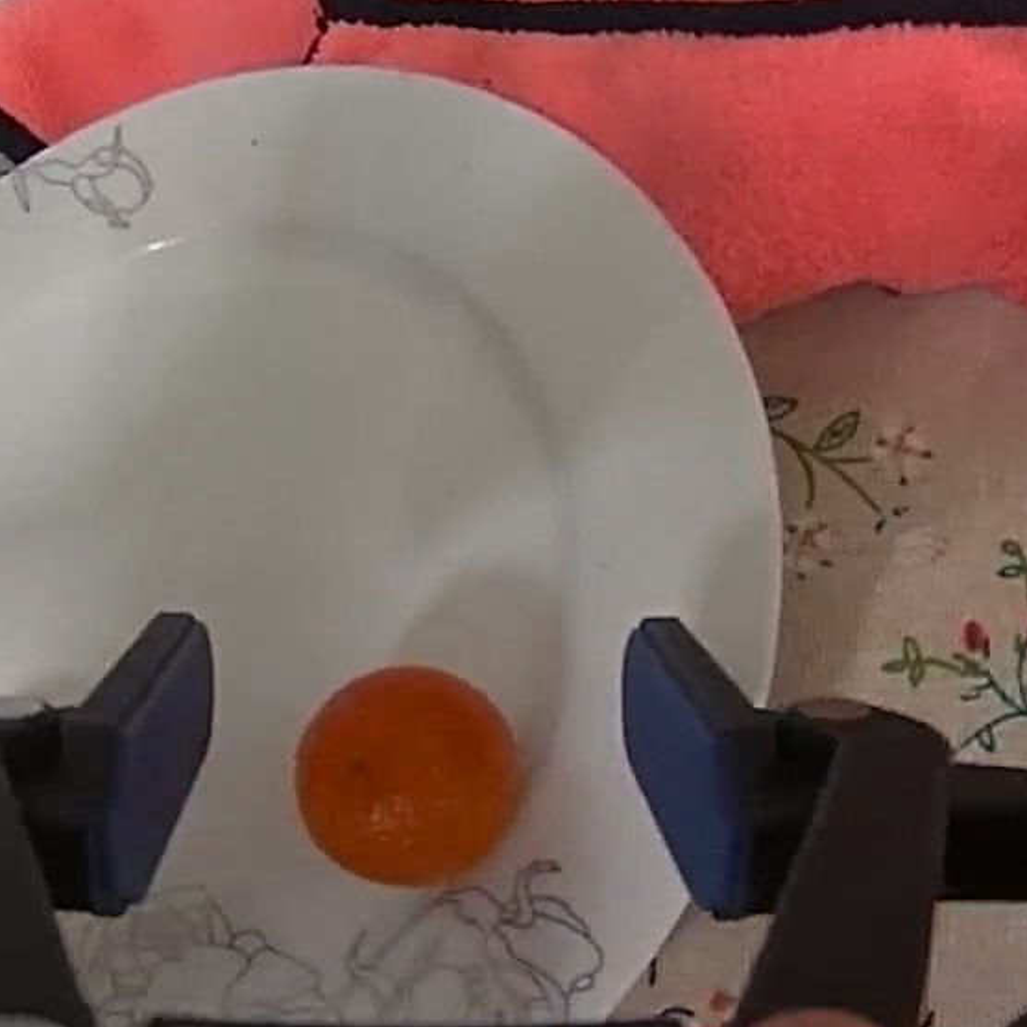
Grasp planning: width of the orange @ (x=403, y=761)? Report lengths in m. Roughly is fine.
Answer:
roughly 0.03 m
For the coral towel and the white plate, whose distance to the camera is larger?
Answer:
the white plate
